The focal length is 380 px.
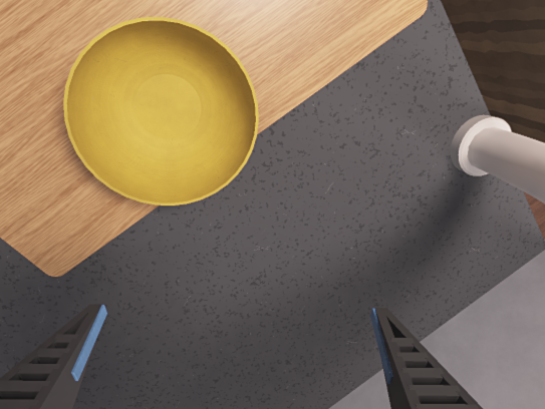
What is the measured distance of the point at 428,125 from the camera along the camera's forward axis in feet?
1.810

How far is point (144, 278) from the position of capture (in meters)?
0.547

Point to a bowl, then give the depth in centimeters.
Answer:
[161,110], 45.5 centimeters

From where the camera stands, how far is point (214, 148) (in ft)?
1.540

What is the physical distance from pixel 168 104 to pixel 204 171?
3.57 inches

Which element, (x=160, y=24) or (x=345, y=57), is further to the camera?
(x=345, y=57)

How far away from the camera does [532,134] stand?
794 mm

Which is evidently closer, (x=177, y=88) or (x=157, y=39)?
(x=157, y=39)

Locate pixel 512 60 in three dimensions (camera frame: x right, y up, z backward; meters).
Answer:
(0.437, 0.263, -0.692)

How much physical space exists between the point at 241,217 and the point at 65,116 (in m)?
0.256

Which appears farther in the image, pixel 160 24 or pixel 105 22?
pixel 105 22

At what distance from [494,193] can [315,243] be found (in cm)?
31.3

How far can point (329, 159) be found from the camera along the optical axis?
0.538 metres

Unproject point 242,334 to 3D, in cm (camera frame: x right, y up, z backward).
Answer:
(-5.0, -21.4, -62.9)

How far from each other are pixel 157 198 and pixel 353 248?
0.326 metres

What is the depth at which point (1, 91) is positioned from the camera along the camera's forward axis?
0.414 meters

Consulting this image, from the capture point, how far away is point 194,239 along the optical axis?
54.0 cm

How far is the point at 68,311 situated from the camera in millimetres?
541
